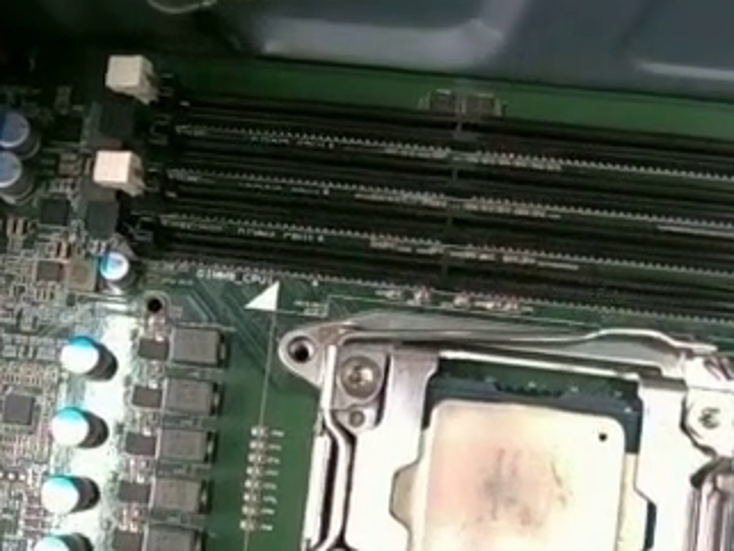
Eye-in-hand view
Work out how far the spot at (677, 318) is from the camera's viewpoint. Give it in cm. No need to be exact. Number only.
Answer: 19
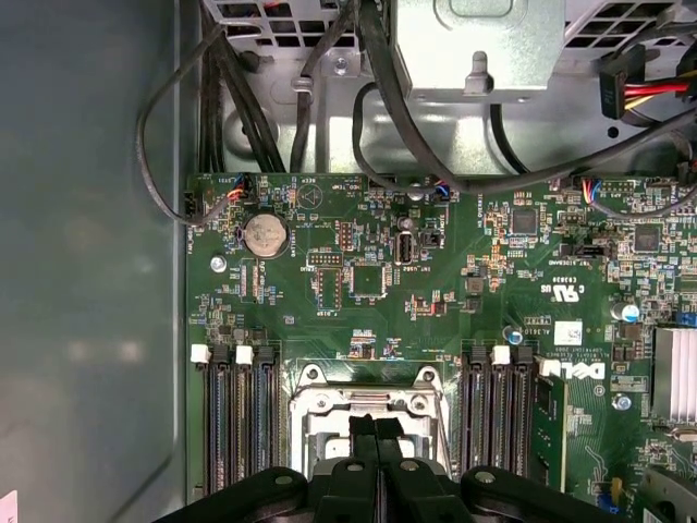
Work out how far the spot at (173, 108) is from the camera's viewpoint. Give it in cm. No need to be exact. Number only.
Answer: 20
